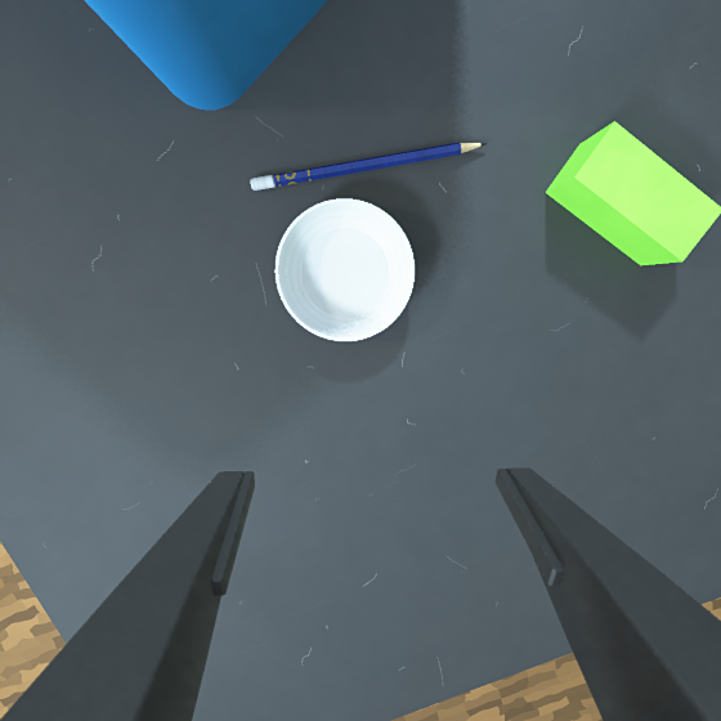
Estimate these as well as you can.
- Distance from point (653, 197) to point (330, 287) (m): 0.193
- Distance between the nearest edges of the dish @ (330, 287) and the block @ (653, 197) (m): 0.096
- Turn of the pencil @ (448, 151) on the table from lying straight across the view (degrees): 10
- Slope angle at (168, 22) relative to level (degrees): 90
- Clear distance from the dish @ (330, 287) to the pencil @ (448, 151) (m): 0.021
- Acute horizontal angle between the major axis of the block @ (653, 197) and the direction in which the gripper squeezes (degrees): 33
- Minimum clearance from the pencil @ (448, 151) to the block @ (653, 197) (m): 0.049
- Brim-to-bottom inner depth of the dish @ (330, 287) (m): 0.018
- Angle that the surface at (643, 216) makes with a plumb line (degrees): 90
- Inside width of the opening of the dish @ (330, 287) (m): 0.081
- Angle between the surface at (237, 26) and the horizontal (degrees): 90
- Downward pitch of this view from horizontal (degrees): 80
